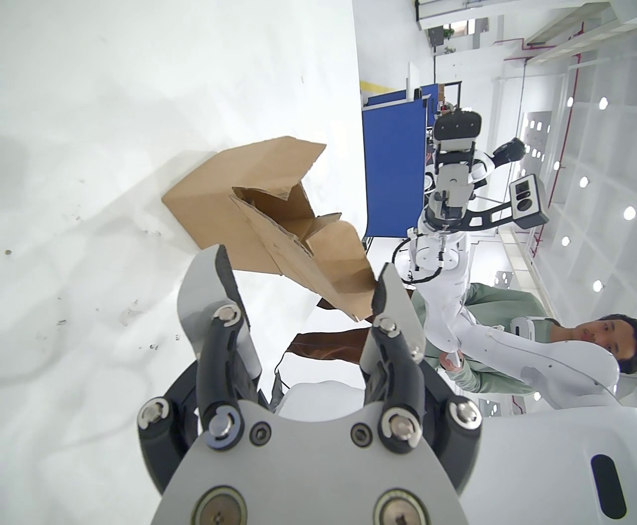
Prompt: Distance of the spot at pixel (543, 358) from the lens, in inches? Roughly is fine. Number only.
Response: 16

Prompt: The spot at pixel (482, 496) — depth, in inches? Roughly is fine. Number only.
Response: 9

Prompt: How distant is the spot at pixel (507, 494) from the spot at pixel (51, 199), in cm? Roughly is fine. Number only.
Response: 49

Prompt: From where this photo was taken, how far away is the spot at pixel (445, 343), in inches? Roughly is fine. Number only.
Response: 22

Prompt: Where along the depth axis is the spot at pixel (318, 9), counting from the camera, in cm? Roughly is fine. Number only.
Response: 36

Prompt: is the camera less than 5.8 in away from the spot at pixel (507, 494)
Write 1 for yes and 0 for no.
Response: 0

